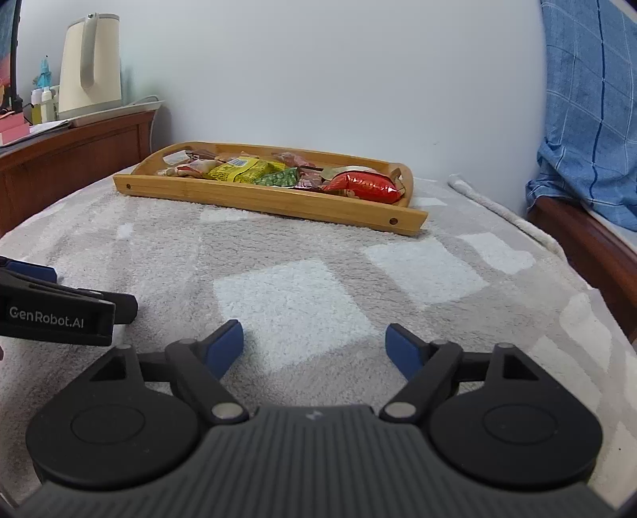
> How much extra distance from the camera does the spot at (327, 119) have compared with the spot at (340, 242)?
36.2 cm farther.
> Does the camera see the spot at (424, 279) from a shorter distance than the spot at (151, 472)?
No.
> 37 cm: is the spot at (160, 218) farther than that from the camera?
No.
> How much distance separates the camera from the spot at (460, 38)?
Maybe 45.8 cm.
> What depth does the camera see the spot at (321, 283) at?
It's roughly 21.1 cm from the lens.
